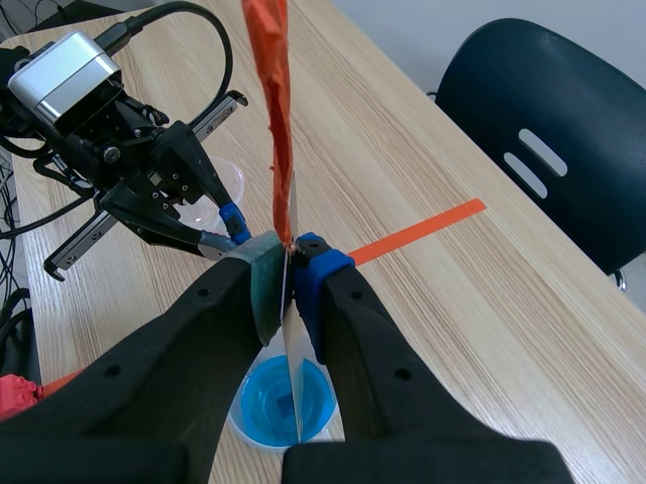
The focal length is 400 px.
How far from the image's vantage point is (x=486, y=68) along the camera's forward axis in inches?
25.46

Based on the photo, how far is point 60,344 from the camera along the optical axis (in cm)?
41.1

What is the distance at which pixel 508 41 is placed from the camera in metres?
0.623

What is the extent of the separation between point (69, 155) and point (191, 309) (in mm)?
195

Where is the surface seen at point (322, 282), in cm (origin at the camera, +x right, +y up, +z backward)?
(-0.2, -1.1, -9.9)

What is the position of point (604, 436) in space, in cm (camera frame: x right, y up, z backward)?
(26.3, -18.8, -37.2)

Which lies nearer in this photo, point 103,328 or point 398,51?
point 103,328

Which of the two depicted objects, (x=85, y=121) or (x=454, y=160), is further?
(x=454, y=160)

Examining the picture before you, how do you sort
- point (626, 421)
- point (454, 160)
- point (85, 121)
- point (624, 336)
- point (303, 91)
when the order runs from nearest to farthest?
point (85, 121), point (626, 421), point (624, 336), point (454, 160), point (303, 91)

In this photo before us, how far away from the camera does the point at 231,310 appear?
9.1 centimetres

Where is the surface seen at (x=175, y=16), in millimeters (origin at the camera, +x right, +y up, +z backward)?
(-302, 437, -763)

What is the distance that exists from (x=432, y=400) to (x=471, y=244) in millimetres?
458

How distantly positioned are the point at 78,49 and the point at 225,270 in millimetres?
166

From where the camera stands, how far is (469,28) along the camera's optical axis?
0.913 m

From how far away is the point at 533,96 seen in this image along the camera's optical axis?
60.7 centimetres

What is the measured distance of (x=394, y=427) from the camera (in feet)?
0.186

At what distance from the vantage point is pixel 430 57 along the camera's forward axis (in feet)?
3.363

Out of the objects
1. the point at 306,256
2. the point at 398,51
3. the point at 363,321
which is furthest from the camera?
the point at 398,51

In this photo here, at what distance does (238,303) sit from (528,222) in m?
0.502

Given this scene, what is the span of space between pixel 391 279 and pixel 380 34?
86.1 cm

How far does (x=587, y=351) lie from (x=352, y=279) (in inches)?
17.08

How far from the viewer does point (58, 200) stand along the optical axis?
51.4 centimetres

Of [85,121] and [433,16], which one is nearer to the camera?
[85,121]
